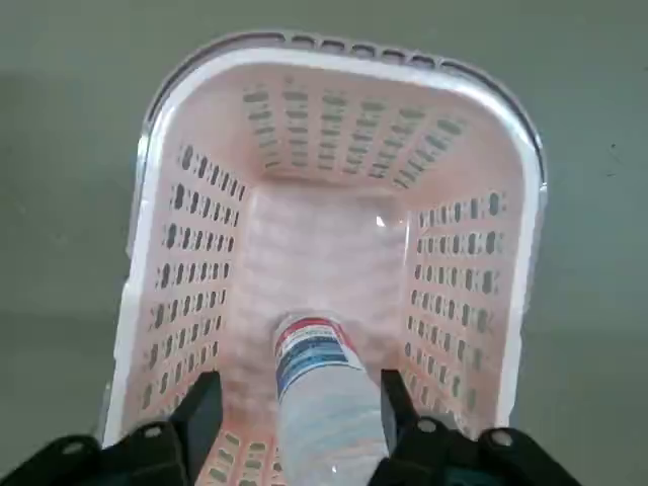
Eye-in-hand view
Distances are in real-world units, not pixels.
What's the distance between pixel (350, 276) and pixel (3, 294)?
Answer:
Approximately 311 millimetres.
What's the distance between pixel (586, 207) and pixel (305, 412)?
Answer:
Approximately 334 millimetres.
What's the distance between pixel (399, 146) and pixel (572, 185)?
Answer:
Approximately 214 millimetres.
What depth would a depth sensor at the camera report for pixel (486, 47)?
Answer:
Around 369 millimetres.
Compare the depth of pixel (3, 294) and pixel (305, 412); which is closer to the camera?
Answer:
Pixel (305, 412) is in front.
Which object has the greater depth, pixel (399, 146) or pixel (586, 207)?
Answer:
The more distant is pixel (586, 207).
Say the depth of pixel (350, 276).
Answer:
Somewhere near 353 millimetres.
